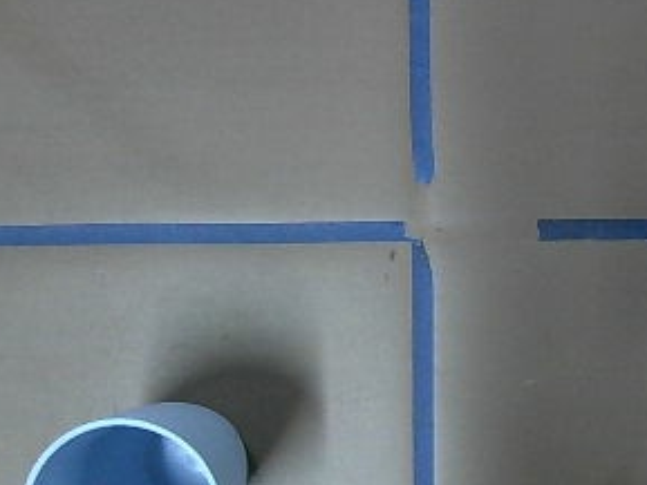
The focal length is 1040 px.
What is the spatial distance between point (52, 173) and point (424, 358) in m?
0.199

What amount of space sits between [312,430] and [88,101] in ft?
0.625

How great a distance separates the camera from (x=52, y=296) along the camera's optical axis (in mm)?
525

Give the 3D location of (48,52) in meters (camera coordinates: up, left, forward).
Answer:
(0.090, 0.129, 0.521)

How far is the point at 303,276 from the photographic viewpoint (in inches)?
19.96

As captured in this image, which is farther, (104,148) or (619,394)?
(104,148)

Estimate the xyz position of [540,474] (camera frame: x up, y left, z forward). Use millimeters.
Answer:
(-114, -105, 493)

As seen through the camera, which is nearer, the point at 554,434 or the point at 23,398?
the point at 554,434

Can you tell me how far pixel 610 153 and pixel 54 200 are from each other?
267 mm

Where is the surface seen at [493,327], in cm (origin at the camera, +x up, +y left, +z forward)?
(-4.1, -8.2, 49.4)

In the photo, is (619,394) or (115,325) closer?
(619,394)

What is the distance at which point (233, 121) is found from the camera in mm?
509

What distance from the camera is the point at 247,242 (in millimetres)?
510

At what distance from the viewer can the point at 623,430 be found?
0.487 metres

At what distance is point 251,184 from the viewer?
1.670ft

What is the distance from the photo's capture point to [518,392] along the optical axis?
1.620 ft

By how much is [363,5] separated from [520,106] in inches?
3.47

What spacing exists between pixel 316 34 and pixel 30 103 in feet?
0.462

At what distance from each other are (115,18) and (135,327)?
14.8 centimetres

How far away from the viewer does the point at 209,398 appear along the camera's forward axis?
0.517m

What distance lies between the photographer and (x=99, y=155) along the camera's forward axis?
0.519 m
